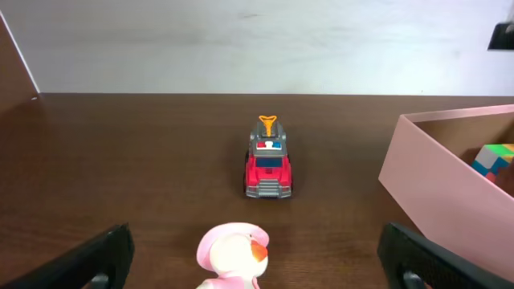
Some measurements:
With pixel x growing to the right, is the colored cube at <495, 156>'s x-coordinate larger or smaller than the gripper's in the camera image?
larger
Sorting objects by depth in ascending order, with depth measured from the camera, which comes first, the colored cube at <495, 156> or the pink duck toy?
the pink duck toy
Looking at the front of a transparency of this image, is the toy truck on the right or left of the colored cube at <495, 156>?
left
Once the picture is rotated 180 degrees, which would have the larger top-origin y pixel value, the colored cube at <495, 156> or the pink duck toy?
the colored cube
